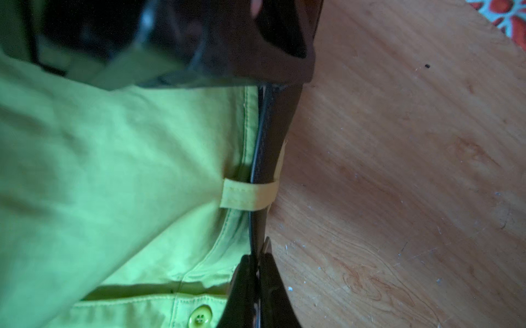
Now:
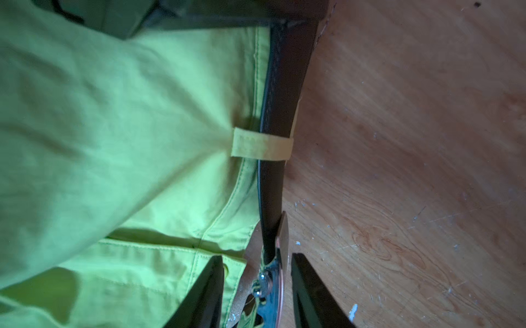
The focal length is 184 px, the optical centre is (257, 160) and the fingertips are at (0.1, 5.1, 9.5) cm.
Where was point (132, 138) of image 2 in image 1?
[113, 192]
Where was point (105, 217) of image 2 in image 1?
[75, 285]
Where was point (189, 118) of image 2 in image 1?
[177, 170]
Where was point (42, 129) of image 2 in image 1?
[7, 188]
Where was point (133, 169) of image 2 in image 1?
[112, 226]
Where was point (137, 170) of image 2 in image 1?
[117, 227]
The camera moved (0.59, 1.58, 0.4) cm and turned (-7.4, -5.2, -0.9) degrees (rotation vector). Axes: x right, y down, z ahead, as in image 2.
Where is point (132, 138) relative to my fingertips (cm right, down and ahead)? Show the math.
Same point in image 1: (113, 192)
Lens distortion: small, but non-square pixels can throw off triangulation
Depth by eye ≈ 8.1 cm
Right of the camera = (x - centre x) × depth / focal length = (132 - 257) × 8.1 / 184 = -5.5 cm
Down from the camera = (y - centre y) × depth / focal length = (138 - 160) × 8.1 / 184 = -1.0 cm
From the fingertips = (right, down, depth) - fingertips = (-5.5, -1.0, 8.1) - (0.1, 5.1, 9.5) = (-5.6, -6.1, -1.4) cm
Between the fingers? no
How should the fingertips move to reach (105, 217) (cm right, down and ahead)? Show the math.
Same point in image 1: (75, 285)
Lens distortion: small, but non-square pixels can throw off triangulation
Depth by eye ≈ 9.5 cm
Right of the camera ≈ -7.9 cm
Down from the camera ≈ 2.8 cm
From the fingertips = (right, down, depth) - fingertips = (-7.9, 2.8, 9.5) - (0.1, 5.1, 9.5) = (-8.0, -2.3, 0.0) cm
Between the fingers? no
